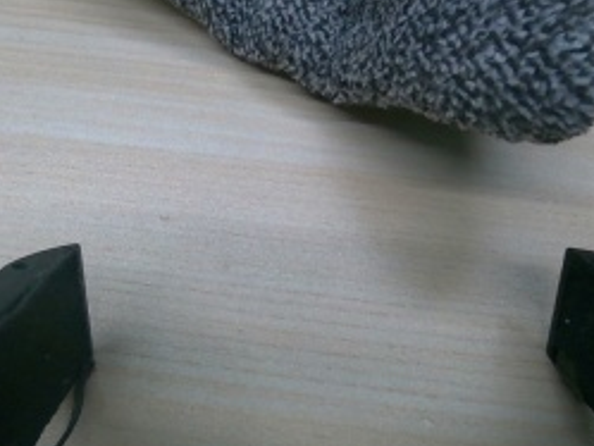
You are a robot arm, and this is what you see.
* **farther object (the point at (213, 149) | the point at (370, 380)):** The point at (213, 149)
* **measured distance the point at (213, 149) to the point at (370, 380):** 6 cm
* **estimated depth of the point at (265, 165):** 12 cm
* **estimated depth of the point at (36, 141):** 12 cm
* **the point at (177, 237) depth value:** 11 cm
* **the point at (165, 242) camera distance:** 11 cm
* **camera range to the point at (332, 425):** 9 cm
